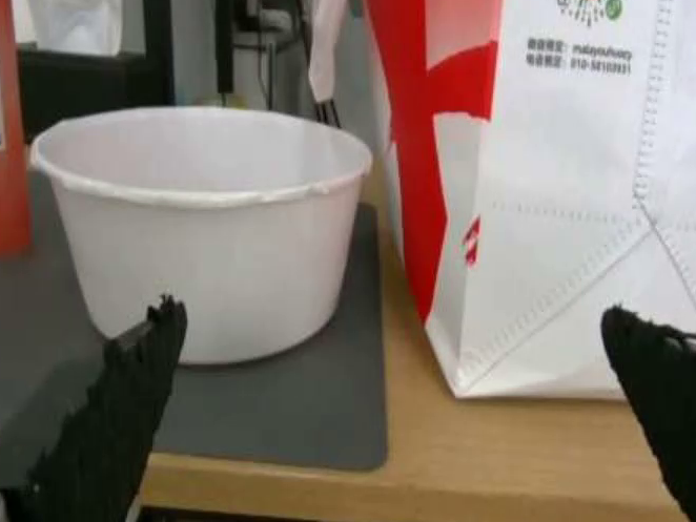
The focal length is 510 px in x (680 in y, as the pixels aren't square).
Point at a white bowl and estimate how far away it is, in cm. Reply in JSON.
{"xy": [219, 208], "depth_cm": 28.0}
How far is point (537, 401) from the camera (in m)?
0.349
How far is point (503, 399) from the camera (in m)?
0.348
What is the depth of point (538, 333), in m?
0.321
